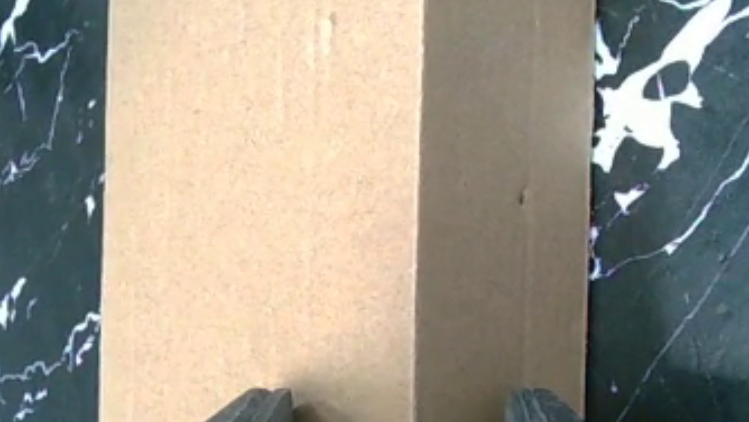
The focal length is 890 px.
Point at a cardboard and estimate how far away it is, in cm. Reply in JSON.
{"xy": [355, 7], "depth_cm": 14.2}
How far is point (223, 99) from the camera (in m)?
0.163
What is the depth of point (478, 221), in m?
0.144
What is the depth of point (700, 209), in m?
0.159
